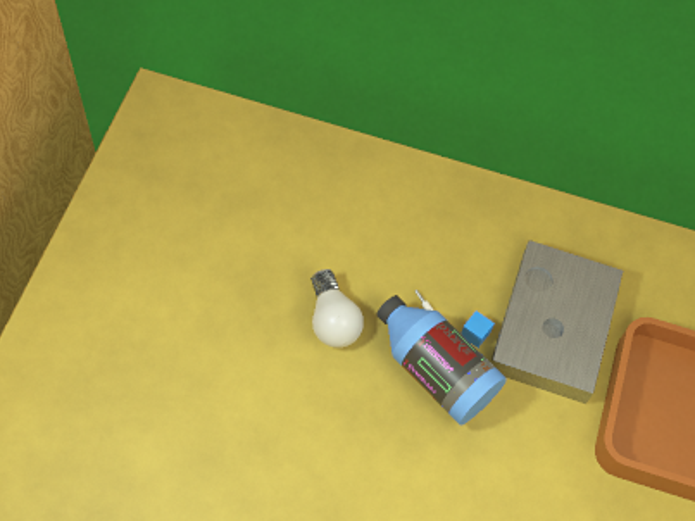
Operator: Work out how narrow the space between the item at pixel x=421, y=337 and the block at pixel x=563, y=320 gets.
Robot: approx. 9 mm
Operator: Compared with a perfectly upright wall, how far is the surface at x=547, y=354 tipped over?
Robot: approx. 90°
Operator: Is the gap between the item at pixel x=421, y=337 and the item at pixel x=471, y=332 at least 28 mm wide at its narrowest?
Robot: nope
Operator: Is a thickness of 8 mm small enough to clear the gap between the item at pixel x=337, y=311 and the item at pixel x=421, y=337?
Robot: yep
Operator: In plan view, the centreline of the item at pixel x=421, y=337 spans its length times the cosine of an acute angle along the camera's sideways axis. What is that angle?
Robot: approx. 48°
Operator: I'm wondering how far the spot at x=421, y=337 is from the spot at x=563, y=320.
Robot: approx. 165 mm
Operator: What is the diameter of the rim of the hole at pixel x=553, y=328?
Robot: approx. 23 mm
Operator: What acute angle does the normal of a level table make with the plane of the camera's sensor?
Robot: approx. 60°
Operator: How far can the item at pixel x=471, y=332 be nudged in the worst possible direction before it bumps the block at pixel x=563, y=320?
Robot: approx. 9 mm
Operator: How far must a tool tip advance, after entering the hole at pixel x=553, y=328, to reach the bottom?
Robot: approx. 14 mm
